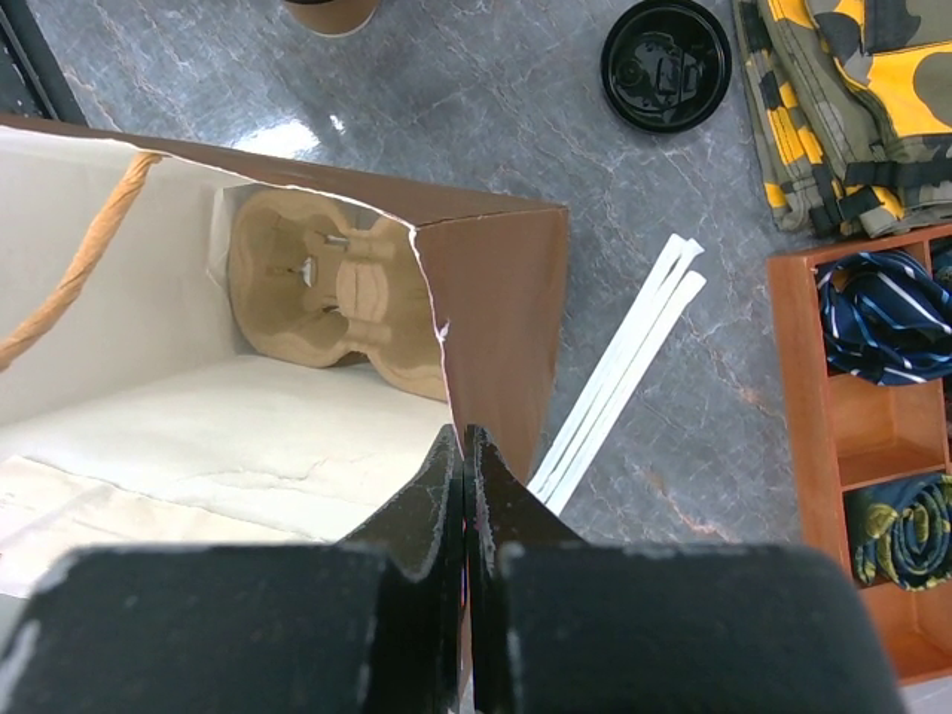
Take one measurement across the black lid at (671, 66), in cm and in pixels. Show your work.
Physical size ≈ 8.9 cm
Opposite edges: (601, 66), (729, 66)
Size in pixels = 729 − 601 = 128 px
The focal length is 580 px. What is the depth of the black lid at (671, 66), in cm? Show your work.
Depth = focal length × physical size / size in pixels = 580 × 8.9 / 128 = 40.3 cm
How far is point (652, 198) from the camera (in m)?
0.429
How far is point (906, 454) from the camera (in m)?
0.446
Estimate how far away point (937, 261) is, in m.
0.409
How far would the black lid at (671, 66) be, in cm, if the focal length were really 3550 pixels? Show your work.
Depth = focal length × physical size / size in pixels = 3550 × 8.9 / 128 = 246.8 cm
